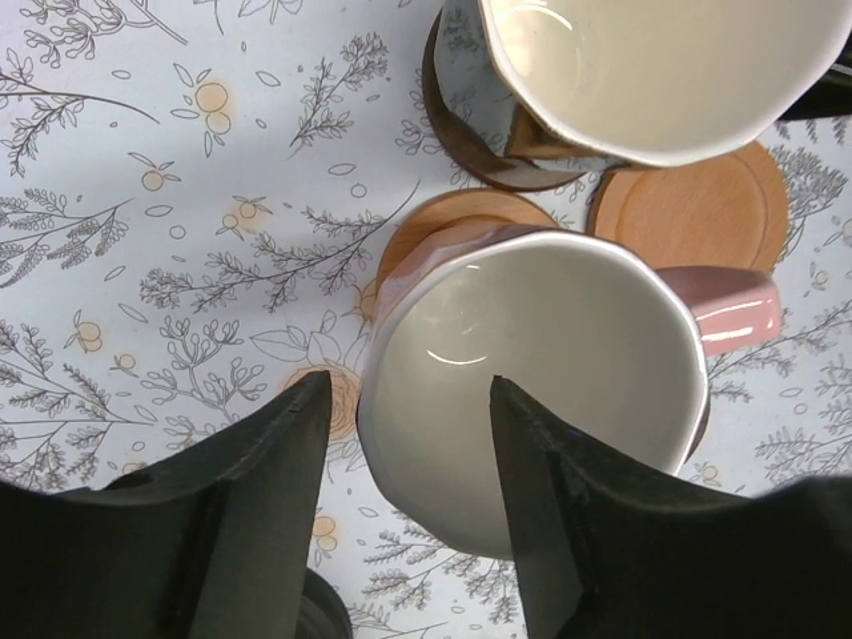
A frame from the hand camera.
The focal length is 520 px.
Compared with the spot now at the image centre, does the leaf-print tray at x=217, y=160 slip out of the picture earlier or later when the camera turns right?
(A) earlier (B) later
A
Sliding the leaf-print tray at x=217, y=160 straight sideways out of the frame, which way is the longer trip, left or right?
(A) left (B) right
B
